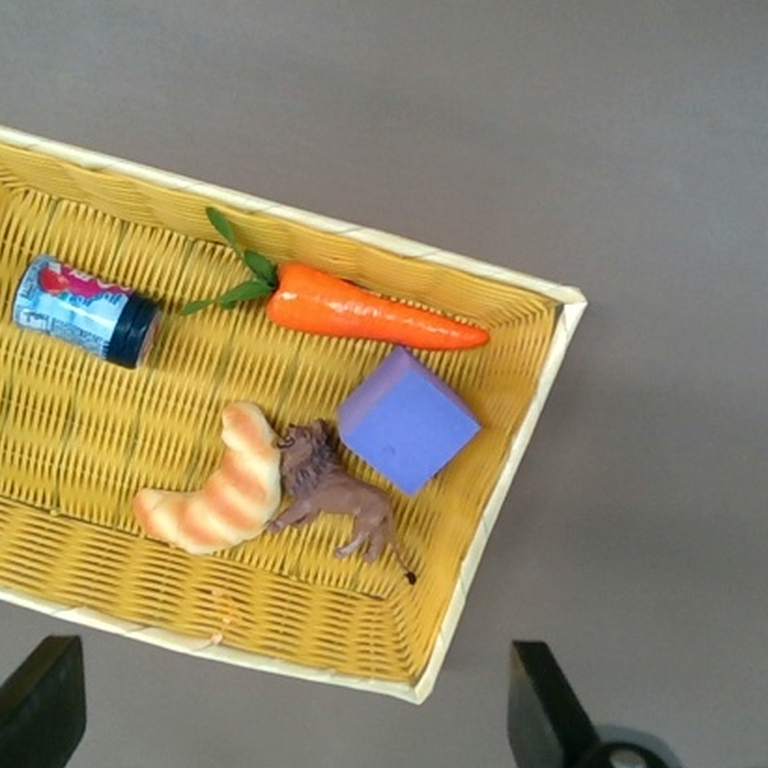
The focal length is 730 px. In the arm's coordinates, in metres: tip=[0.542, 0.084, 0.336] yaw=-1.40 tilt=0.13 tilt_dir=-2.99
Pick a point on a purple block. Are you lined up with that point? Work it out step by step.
Purple block: pixel (404, 419)
Where the gripper would land: (331, 359)
Offset right in the image ≈ 0.043 m
Offset up in the image ≈ -0.025 m
Image right, in the arm's axes = (cos(yaw), sin(yaw)) = (cos(-1.40), sin(-1.40)) = (0.170, -0.985)
Image up, in the arm's axes = (-sin(yaw), cos(yaw)) = (0.985, 0.170)
Move = offset right × image right + offset up × image up = 0.043 × (0.170, -0.985) + (-0.025) × (0.985, 0.170) = (-0.017, -0.047) m
Target = tip + move = (0.542, 0.084) + (-0.017, -0.047) = (0.525, 0.037) m
Length of the move = √((-0.017)² + (-0.047)²) = 0.050 m
Lined up (within 0.02 m)? 0.050 ≥ 0.02, so no
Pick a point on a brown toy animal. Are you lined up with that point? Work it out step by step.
Brown toy animal: pixel (316, 483)
Where the gripper would land: (331, 359)
Offset right in the image ≈ -0.011 m
Offset up in the image ≈ -0.078 m
Image right, in the arm's axes = (cos(yaw), sin(yaw)) = (cos(-1.40), sin(-1.40)) = (0.170, -0.985)
Image up, in the arm's axes = (-sin(yaw), cos(yaw)) = (0.985, 0.170)
Move = offset right × image right + offset up × image up = -0.011 × (0.170, -0.985) + (-0.078) × (0.985, 0.170) = (-0.079, -0.002) m
Target = tip + move = (0.542, 0.084) + (-0.079, -0.002) = (0.463, 0.082) m
Length of the move = √((-0.079)² + (-0.002)²) = 0.079 m
Lined up (within 0.02 m)? 0.079 ≥ 0.02, so no
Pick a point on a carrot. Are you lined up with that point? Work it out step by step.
Carrot: pixel (312, 301)
Where the gripper would land: (331, 359)
Offset right in the image ≈ -0.011 m
Offset up in the image ≈ 0.043 m
Image right, in the arm's axes = (cos(yaw), sin(yaw)) = (cos(-1.40), sin(-1.40)) = (0.170, -0.985)
Image up, in the arm's axes = (-sin(yaw), cos(yaw)) = (0.985, 0.170)
Move = offset right × image right + offset up × image up = -0.011 × (0.170, -0.985) + 0.043 × (0.985, 0.170) = (0.040, 0.018) m
Target = tip + move = (0.542, 0.084) + (0.040, 0.018) = (0.582, 0.102) m
Length of the move = √(0.040² + 0.018²) = 0.044 m
Lined up (within 0.02 m)? 0.044 ≥ 0.02, so no
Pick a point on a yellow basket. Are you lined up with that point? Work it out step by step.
Yellow basket: pixel (14, 447)
Where the gripper would land: (331, 359)
Offset right in the image ≈ -0.224 m
Offset up in the image ≈ -0.060 m
Image right, in the arm's axes = (cos(yaw), sin(yaw)) = (cos(-1.40), sin(-1.40)) = (0.170, -0.985)
Image up, in the arm's axes = (-sin(yaw), cos(yaw)) = (0.985, 0.170)
Move = offset right × image right + offset up × image up = -0.224 × (0.170, -0.985) + (-0.060) × (0.985, 0.170) = (-0.097, 0.210) m
Target = tip + move = (0.542, 0.084) + (-0.097, 0.210) = (0.445, 0.294) m
Length of the move = √((-0.097)² + 0.210²) = 0.231 m
Lined up (within 0.02 m)? 0.231 ≥ 0.02, so no
